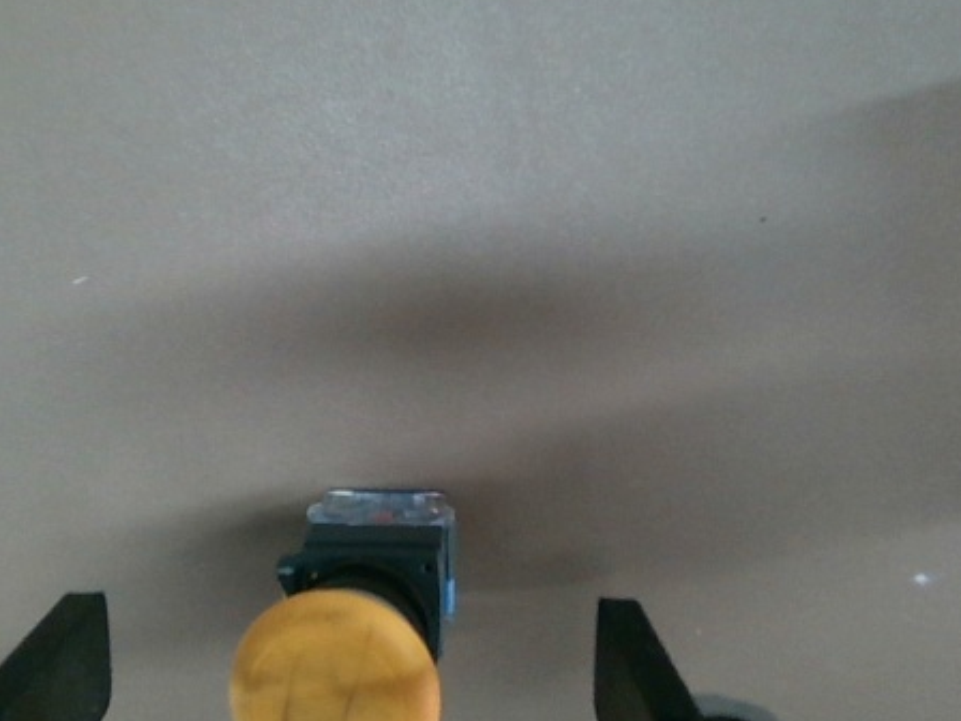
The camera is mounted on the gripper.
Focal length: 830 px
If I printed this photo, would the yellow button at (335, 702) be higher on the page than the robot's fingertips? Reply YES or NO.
NO
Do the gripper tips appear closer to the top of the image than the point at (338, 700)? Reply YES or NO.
YES
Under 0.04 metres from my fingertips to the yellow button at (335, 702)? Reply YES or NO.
YES
